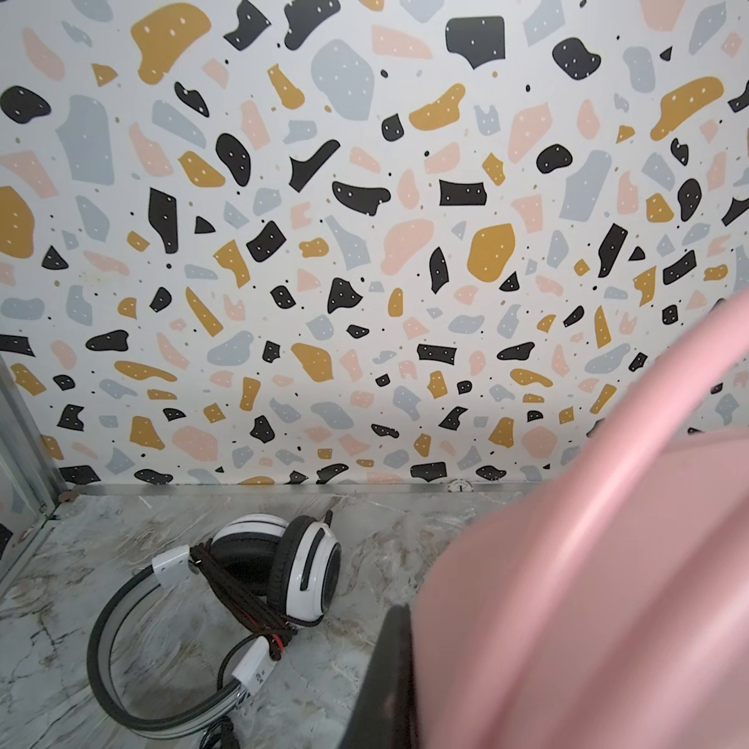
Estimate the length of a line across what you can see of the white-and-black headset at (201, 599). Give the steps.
Actual size: about 15.8 cm
Edges: (153, 558), (275, 661)
Apparent size = sqrt((275 - 153)^2 + (661 - 558)^2) = 160 px
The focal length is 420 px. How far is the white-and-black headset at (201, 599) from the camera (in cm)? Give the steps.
Depth = focal length * actual size / apparent size = 420 * 15.8 / 160 = 41.5 cm
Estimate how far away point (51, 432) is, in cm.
54.6
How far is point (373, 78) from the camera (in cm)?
39.6
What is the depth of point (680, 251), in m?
0.519
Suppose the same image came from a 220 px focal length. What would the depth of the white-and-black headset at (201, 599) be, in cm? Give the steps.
Depth = focal length * actual size / apparent size = 220 * 15.8 / 160 = 21.7 cm
